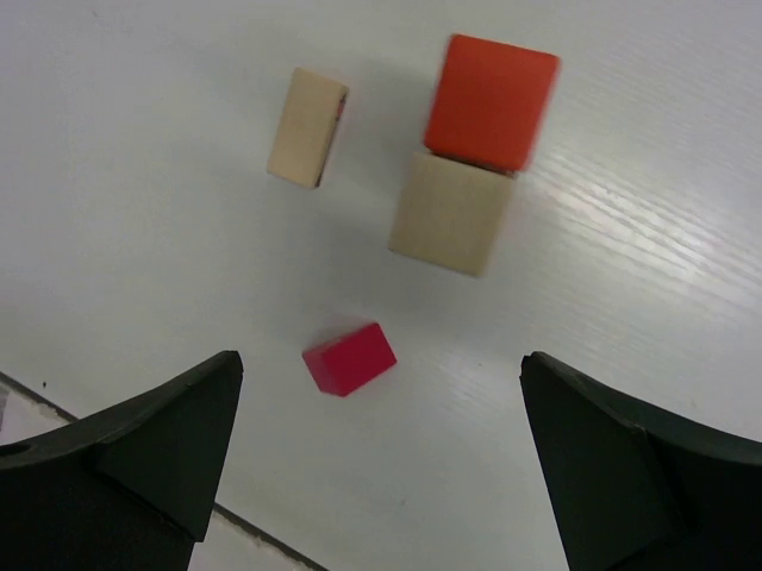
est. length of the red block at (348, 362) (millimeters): 51
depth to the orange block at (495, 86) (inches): 4.8
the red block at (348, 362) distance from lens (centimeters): 27.7
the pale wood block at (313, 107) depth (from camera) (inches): 10.1
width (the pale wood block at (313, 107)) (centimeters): 3.1
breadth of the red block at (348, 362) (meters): 0.032
